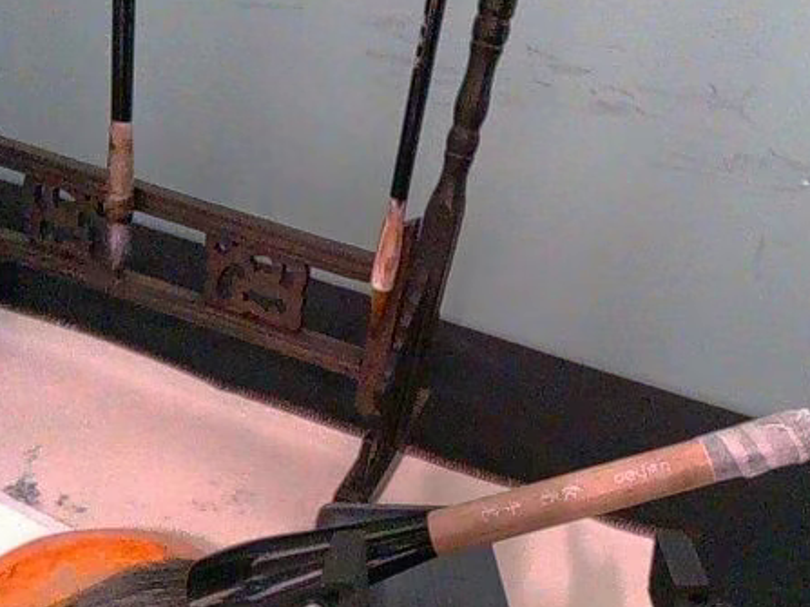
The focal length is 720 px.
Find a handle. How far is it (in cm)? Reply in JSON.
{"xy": [765, 444], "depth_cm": 19.4}
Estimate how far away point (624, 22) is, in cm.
39.7
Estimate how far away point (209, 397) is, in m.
0.359
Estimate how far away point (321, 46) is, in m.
0.444
